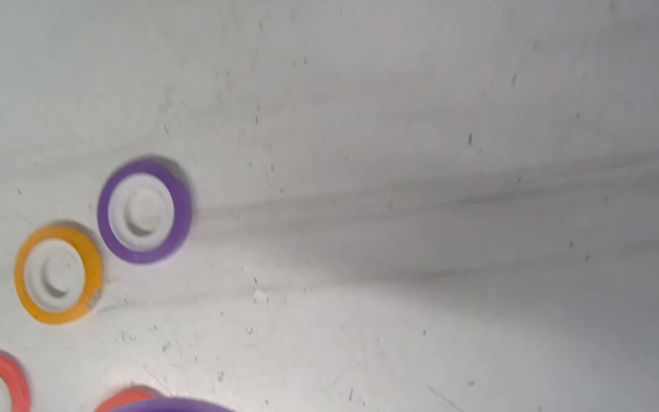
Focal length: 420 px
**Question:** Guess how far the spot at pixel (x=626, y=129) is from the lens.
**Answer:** 22.5 centimetres.

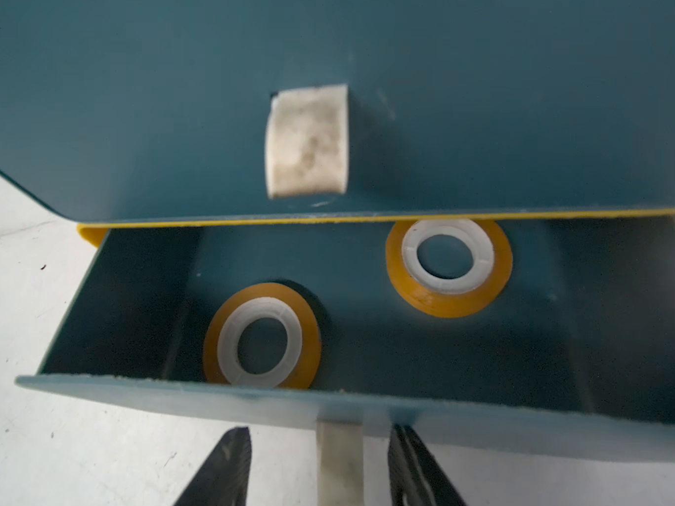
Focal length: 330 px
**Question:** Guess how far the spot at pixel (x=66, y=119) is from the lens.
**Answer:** 7.3 centimetres.

